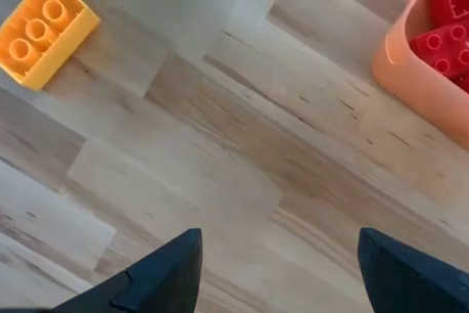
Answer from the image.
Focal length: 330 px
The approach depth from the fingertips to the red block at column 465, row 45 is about 13.1 centimetres.
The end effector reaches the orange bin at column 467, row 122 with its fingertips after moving 11.2 centimetres right, 2.3 centimetres up and 9.4 centimetres forward.
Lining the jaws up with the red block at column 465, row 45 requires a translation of 12.4 centimetres right and 6.5 centimetres up.
